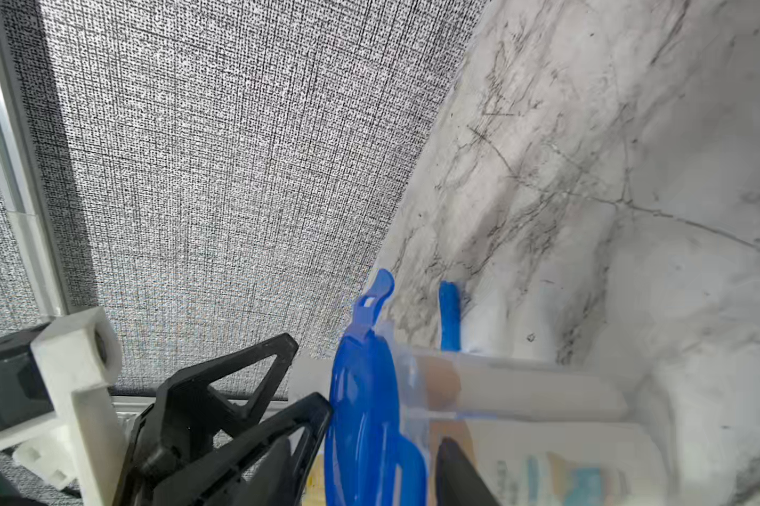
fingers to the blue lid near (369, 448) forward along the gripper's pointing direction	1.4 cm
